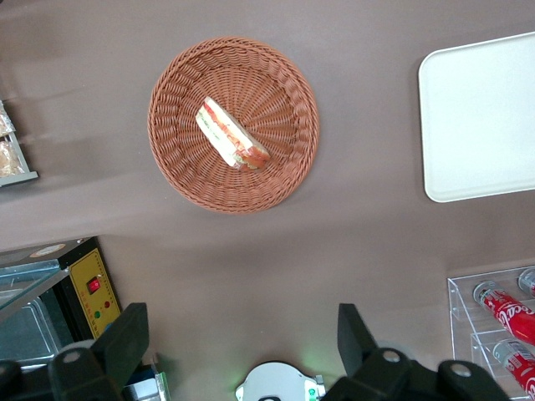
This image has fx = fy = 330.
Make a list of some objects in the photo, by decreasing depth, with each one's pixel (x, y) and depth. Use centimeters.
clear plastic container: [476, 332]; 66.0 cm
gray metal rack: [28, 175]; 61.8 cm
packaged bread: [10, 164]; 61.7 cm
clear plastic container: [28, 337]; 59.9 cm
packaged bread: [6, 125]; 59.7 cm
wrapped sandwich: [241, 151]; 57.3 cm
brown wicker basket: [251, 79]; 57.3 cm
white tray: [477, 100]; 55.9 cm
red soda bottle: [517, 318]; 54.3 cm

